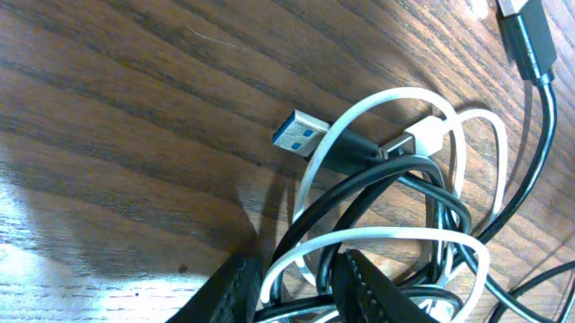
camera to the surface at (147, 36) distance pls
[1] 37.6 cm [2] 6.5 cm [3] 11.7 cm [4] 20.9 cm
[2] 6.5 cm

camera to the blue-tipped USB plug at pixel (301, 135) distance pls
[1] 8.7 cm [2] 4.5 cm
[1] 8.7 cm

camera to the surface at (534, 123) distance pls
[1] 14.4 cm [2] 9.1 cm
[1] 14.4 cm

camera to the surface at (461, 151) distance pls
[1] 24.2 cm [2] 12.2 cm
[2] 12.2 cm

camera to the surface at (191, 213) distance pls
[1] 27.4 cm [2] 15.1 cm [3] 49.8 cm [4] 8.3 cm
[4] 8.3 cm

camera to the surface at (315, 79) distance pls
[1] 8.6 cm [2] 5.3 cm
[1] 8.6 cm

